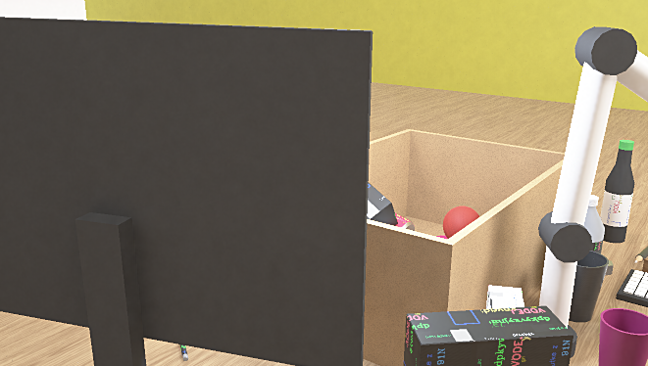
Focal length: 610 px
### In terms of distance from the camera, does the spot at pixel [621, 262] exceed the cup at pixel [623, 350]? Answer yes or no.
yes

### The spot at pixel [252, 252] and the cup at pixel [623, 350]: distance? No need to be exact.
52cm

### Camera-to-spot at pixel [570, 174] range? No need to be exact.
84cm

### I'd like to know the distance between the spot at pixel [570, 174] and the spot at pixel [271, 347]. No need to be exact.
48cm

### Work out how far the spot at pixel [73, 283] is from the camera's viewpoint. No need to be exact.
75cm

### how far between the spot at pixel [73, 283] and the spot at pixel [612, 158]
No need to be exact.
189cm

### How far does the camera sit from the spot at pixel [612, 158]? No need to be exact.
210cm

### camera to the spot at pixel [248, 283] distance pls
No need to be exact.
67cm

